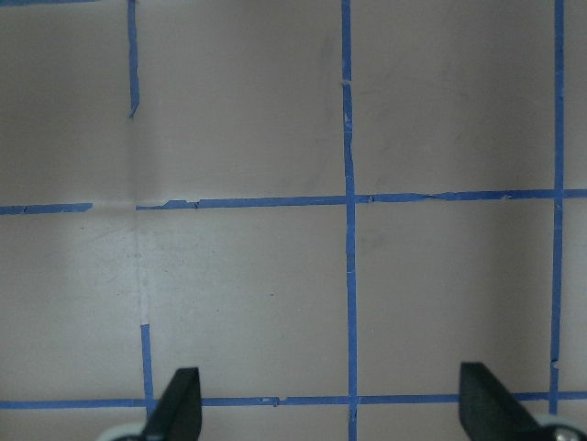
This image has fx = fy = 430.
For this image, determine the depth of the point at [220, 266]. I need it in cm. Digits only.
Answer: 50.5
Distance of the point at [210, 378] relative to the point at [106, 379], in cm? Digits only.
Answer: 12.8
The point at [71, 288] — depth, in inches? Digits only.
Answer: 20.2
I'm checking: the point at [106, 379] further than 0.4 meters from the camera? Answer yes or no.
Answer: yes
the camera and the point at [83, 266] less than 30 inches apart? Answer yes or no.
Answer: yes
